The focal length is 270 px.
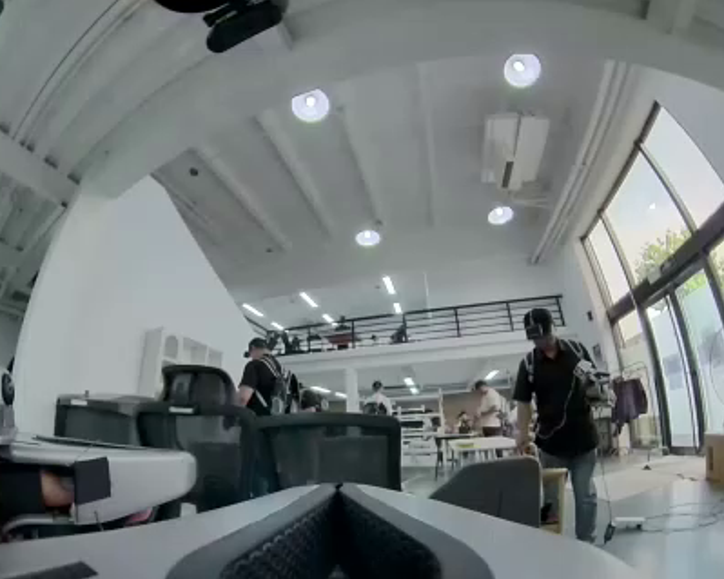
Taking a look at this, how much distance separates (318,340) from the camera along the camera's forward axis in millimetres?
6233

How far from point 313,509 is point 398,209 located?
5.995 metres

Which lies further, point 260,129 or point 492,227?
point 492,227

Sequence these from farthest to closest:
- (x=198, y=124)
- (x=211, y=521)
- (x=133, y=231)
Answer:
(x=133, y=231)
(x=198, y=124)
(x=211, y=521)

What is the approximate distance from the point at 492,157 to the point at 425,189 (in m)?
1.411

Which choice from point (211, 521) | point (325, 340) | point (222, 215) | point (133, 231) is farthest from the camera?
point (325, 340)

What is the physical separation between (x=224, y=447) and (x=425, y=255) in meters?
5.720

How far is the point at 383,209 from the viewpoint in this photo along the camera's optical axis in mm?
5768

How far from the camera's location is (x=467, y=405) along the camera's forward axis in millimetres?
4954

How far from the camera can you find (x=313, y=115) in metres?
3.395

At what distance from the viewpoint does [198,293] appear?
3078 millimetres

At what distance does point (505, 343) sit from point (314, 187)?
4822 mm

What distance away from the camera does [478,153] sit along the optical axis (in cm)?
455.5

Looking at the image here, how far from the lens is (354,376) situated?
5598mm

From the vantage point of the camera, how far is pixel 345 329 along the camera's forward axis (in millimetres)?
6254

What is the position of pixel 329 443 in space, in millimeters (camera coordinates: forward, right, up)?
(729, -96, -458)

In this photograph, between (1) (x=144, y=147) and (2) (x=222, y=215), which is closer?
(1) (x=144, y=147)

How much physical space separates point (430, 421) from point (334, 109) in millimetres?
5731

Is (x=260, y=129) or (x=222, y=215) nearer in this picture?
(x=260, y=129)

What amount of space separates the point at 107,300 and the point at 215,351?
134.0cm

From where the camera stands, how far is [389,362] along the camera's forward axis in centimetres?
549.0

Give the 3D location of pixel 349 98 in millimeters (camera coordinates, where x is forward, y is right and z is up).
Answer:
(3924, -162, 2913)

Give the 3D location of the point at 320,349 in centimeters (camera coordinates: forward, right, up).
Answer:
(606.9, -95.1, -134.6)
